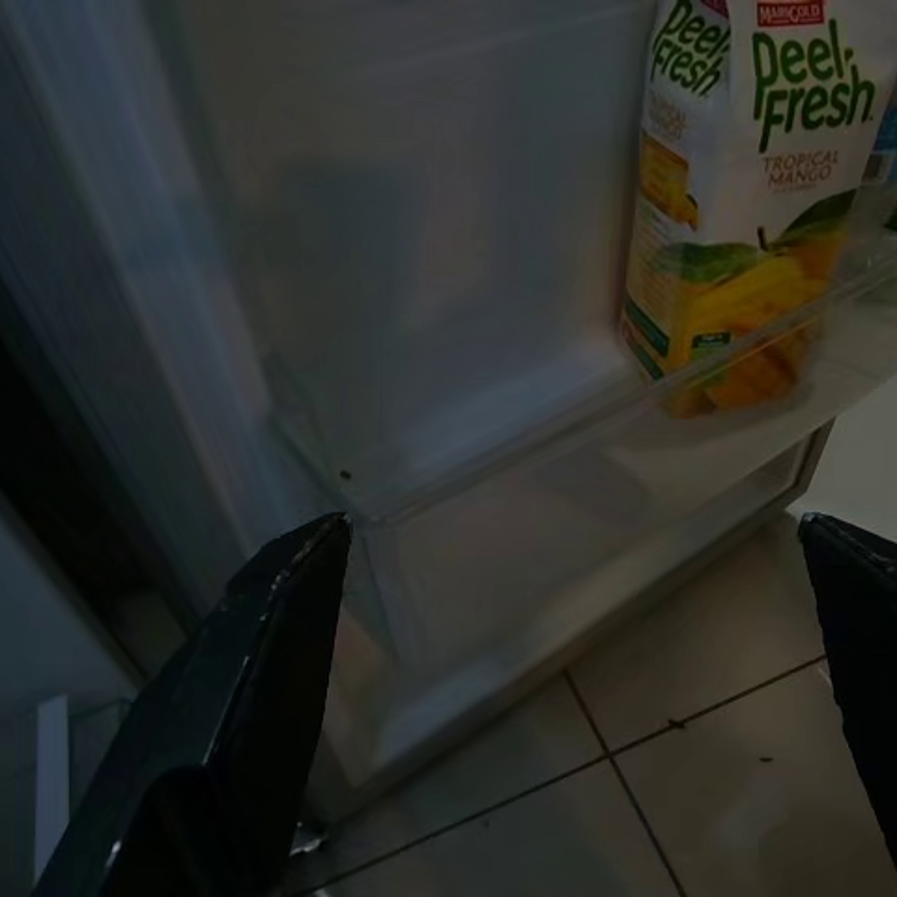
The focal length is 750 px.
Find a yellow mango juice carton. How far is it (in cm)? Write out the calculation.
Pixel: (746, 206)
Opposite edges: (639, 172), (854, 196)
Size in the image = √((854 − 639)² + (196 − 172)²) = 216 px
Actual size ≈ 8.5 cm
Depth = focal length × actual size ÷ size in the image = 750 × 8.5 ÷ 216 = 29.5 cm
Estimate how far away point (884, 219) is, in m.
0.358
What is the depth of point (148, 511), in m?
0.263
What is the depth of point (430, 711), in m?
0.566
